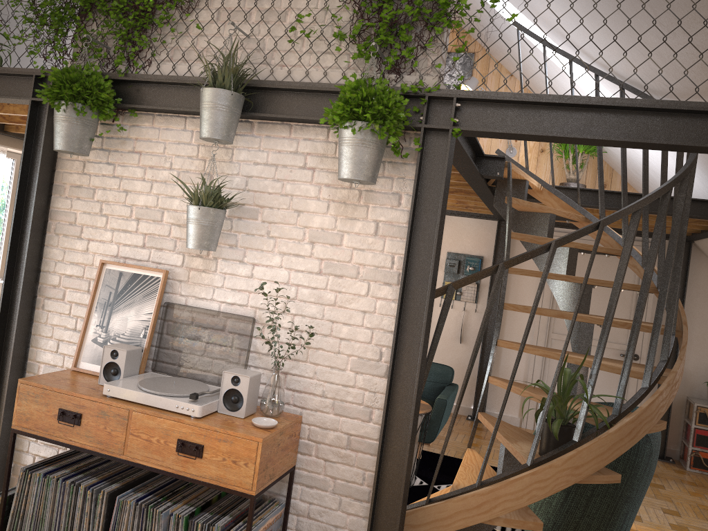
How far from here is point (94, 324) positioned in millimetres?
3180

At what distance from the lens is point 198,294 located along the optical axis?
312 centimetres

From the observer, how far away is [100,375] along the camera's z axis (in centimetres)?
294

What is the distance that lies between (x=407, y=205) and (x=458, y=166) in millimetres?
985

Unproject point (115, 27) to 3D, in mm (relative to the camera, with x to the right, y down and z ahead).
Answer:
(-1245, -1109, 3203)

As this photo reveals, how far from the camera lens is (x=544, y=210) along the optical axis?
13.9 ft

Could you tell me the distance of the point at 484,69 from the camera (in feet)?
24.4

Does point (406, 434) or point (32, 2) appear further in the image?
point (32, 2)

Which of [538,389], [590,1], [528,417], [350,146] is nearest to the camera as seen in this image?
[350,146]

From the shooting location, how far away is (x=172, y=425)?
2.60 metres

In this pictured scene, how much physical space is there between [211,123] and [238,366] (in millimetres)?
1175

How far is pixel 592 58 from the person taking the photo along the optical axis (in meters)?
4.64

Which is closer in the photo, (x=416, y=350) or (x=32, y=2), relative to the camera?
(x=416, y=350)

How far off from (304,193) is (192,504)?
1.49m

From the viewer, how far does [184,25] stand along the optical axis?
3232mm

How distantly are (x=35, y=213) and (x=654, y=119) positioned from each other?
311 centimetres

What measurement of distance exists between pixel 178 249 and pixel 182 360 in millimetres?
567

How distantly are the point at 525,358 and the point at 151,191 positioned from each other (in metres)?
5.24

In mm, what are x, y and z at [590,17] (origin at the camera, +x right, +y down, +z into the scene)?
(1567, -1472, 4065)

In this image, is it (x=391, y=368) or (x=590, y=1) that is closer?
(x=391, y=368)

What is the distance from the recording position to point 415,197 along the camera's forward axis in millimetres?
2740

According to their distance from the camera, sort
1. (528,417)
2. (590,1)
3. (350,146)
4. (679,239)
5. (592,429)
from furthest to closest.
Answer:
(528,417), (590,1), (679,239), (592,429), (350,146)

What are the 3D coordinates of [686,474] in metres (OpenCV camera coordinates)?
(3.32, 2.35, 6.12)
